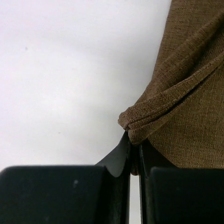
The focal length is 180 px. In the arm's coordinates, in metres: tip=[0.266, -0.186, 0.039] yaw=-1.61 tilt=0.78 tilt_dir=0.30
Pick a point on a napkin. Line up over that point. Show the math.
Napkin: at (222, 117)
Where the gripper would land: (143, 127)
Gap right in the image ≈ 0.069 m
Gap up in the image ≈ 0.014 m
Image right, in the arm's axes = (cos(yaw), sin(yaw)) = (cos(-1.61), sin(-1.61)) = (-0.039, -0.999)
Image up, in the arm's axes = (-sin(yaw), cos(yaw)) = (0.999, -0.039)
Move = gap right × image right + gap up × image up = 0.069 × (-0.039, -0.999) + 0.014 × (0.999, -0.039) = (0.011, -0.069) m
Goal = tip + move = (0.266, -0.186) + (0.011, -0.069) = (0.277, -0.255) m
Distance to move = √(0.011² + (-0.069)²) = 0.070 m
Lined up to begin with (within 0.02 m)? 0.070 ≥ 0.02, so no
